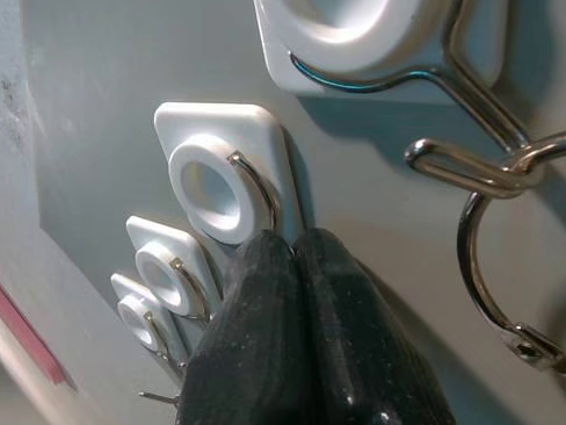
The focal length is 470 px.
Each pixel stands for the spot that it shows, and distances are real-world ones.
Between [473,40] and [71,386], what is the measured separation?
65.8cm

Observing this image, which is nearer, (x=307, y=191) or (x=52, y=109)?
(x=307, y=191)

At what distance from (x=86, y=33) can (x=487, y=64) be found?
0.386 ft

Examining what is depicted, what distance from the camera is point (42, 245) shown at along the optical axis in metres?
0.307

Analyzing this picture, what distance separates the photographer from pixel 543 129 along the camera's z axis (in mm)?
67

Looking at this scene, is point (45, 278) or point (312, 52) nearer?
point (312, 52)

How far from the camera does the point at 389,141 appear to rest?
8.2cm

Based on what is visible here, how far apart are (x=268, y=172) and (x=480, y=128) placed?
0.046 meters

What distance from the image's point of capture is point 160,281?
0.564ft

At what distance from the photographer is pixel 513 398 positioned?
9.5 centimetres

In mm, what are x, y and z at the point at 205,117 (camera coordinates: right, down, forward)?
(-18, -22, 108)

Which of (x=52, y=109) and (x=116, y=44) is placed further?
(x=52, y=109)

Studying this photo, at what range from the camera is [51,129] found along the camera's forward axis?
7.74 inches

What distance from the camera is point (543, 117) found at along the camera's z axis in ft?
0.218

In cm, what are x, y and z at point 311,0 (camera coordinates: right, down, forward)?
(0.4, -3.2, 7.2)

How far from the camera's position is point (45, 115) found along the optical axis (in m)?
0.195

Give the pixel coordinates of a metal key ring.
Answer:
(522, 252)
